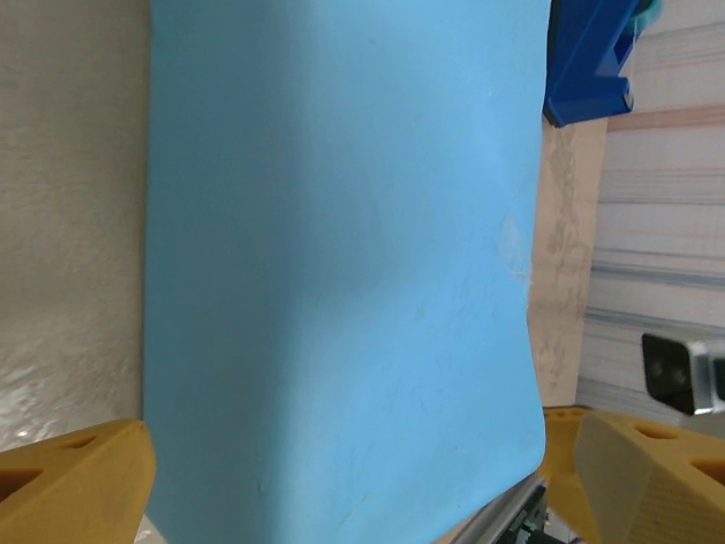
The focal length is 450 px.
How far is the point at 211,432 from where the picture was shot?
11.0cm

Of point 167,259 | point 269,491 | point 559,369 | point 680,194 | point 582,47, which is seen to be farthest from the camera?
point 680,194

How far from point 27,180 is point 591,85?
400 mm

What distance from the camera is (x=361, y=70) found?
0.108 metres

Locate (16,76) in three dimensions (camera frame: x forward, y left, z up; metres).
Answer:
(0.109, 0.086, 0.048)

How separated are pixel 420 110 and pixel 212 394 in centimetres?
9.4

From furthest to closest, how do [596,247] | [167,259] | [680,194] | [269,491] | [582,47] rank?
1. [596,247]
2. [680,194]
3. [582,47]
4. [167,259]
5. [269,491]

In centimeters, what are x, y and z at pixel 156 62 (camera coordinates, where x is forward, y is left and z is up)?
(12.9, 6.0, 6.1)

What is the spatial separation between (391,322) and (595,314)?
0.689 metres

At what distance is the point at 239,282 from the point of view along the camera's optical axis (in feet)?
0.345

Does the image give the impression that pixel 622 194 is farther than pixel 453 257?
Yes

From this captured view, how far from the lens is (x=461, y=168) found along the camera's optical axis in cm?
14.4

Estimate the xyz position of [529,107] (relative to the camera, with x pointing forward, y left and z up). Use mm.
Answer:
(177, -66, 65)

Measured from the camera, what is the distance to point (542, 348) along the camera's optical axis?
498mm

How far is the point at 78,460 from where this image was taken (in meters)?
0.072

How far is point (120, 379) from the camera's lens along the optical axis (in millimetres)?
138

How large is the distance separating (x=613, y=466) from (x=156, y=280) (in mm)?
123

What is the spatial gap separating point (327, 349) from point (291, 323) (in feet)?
0.041

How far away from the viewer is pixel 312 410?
0.105 metres

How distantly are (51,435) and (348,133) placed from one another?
11.7 centimetres

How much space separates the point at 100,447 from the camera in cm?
7.7

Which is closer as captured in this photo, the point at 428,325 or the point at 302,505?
the point at 302,505

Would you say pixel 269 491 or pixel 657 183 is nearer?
pixel 269 491
